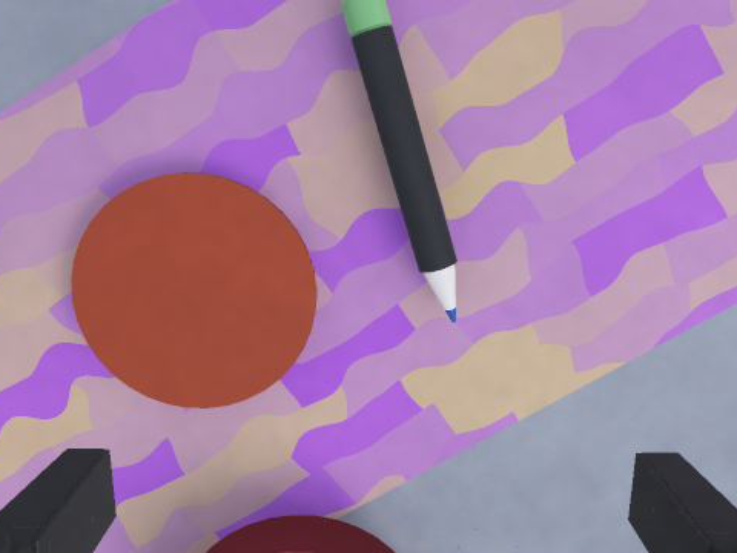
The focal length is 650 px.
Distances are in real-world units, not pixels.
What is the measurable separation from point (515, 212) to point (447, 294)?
0.04 m

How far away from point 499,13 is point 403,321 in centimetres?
11.8

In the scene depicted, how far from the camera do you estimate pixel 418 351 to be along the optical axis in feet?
0.85

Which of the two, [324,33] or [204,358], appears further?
[204,358]

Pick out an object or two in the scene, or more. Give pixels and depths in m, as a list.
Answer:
- marker [403,145]: 0.226 m
- coaster [194,289]: 0.247 m

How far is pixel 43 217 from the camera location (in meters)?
0.24

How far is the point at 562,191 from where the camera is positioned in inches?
9.65

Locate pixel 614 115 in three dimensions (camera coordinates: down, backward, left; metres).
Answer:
(-0.059, -0.239, -0.090)

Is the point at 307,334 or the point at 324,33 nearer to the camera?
the point at 324,33

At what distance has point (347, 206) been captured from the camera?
0.24 metres

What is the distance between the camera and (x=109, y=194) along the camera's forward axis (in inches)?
9.54

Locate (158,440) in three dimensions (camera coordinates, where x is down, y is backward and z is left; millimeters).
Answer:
(67, -266, 85)

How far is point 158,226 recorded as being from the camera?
0.24m

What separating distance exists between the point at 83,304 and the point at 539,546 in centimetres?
21.3

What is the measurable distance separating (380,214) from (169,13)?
0.10 metres

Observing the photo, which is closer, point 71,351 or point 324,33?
point 324,33

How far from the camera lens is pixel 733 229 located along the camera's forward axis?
0.25 m

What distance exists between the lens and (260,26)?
0.754ft
